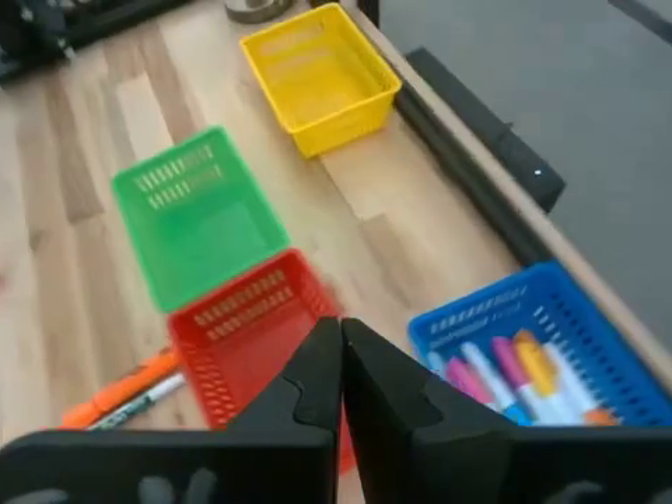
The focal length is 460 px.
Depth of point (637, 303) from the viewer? around 1241 millimetres
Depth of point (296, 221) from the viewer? around 424 millimetres
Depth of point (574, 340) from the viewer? around 324 millimetres
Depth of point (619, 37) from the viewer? around 1704 millimetres
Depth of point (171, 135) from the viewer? around 492 millimetres
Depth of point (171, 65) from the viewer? around 549 millimetres
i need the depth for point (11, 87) around 558 millimetres
